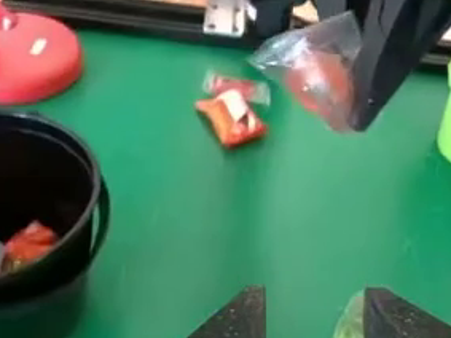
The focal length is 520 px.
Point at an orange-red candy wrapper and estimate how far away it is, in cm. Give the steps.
Pixel: (236, 123)
Edges: (213, 129), (249, 105)
Span in the image = √((249 − 213)² + (129 − 105)²) = 43 px
Real span ≈ 4.7 cm
Depth = focal length × real span / span in the image = 520 × 4.7 / 43 = 56.8 cm
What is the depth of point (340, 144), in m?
0.559
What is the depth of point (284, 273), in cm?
43.1
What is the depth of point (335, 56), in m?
0.200
